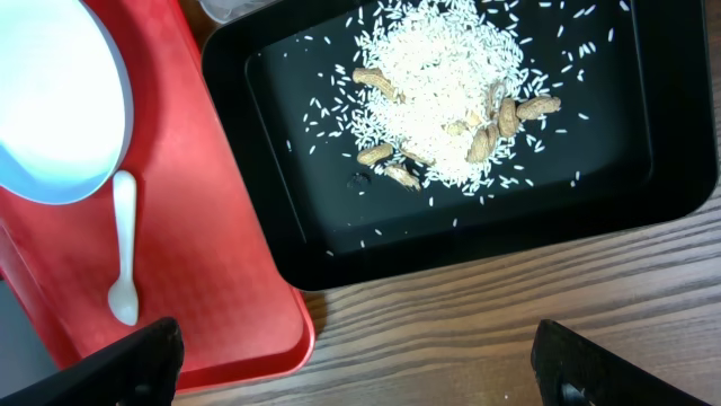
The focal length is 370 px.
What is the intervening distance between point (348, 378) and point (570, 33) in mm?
312

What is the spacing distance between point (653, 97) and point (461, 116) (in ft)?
0.369

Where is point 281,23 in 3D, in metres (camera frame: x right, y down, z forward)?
(-0.050, -0.117, 0.238)

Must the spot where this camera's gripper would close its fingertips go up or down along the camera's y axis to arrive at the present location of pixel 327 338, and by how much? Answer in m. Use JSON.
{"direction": "down", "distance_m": 0.084}

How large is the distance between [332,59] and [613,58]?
0.176 meters

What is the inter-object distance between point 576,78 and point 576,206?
84mm

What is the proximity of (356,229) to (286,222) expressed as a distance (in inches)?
2.13

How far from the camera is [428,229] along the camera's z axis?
273 mm

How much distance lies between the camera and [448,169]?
0.255 m

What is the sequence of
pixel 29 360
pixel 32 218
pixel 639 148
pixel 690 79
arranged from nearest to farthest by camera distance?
pixel 690 79, pixel 639 148, pixel 32 218, pixel 29 360

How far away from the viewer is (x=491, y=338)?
28.7 centimetres

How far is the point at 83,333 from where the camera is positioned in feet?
1.236

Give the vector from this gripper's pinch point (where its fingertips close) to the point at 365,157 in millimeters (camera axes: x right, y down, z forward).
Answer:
(6, -67, 169)

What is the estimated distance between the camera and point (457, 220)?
10.49 inches

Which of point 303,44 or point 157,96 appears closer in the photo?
point 303,44

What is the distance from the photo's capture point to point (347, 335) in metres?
0.312

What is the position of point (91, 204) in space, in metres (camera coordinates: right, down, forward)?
(-0.241, 0.003, 0.329)

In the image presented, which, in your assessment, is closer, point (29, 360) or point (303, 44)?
point (303, 44)

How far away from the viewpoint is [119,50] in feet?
0.931

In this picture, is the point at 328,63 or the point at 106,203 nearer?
the point at 328,63

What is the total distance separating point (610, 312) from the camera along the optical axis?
263 mm

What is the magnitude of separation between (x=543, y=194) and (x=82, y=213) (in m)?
0.391

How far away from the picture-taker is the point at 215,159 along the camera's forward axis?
29.2 cm

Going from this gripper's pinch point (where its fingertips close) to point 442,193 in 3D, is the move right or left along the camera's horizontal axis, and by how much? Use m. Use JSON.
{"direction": "right", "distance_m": 0.061}

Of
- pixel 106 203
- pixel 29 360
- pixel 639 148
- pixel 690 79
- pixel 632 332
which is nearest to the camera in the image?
pixel 690 79

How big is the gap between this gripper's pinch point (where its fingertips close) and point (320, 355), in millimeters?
252

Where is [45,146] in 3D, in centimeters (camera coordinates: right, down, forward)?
(-27.6, -4.9, 32.0)
